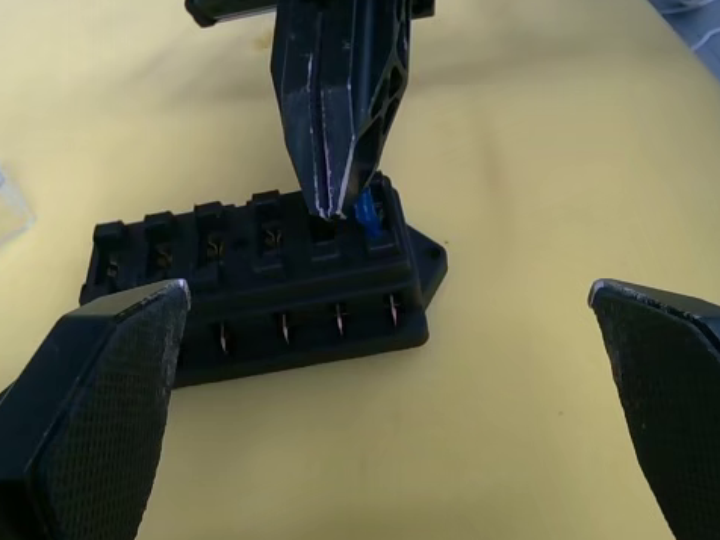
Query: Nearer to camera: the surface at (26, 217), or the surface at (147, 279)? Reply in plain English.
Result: The surface at (147, 279).
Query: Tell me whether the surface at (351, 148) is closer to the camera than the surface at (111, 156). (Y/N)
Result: Y
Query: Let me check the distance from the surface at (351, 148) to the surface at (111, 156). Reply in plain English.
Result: That's roughly 13.8 cm.
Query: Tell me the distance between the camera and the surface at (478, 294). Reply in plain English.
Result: Somewhere near 17.1 cm.
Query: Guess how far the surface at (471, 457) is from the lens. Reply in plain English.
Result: Maybe 14.3 cm.
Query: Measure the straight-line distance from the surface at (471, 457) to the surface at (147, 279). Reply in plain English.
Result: Best guess: 9.2 cm.
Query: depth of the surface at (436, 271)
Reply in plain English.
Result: 16.6 cm, roughly.
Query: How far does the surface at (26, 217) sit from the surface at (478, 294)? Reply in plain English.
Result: Around 16.3 cm.
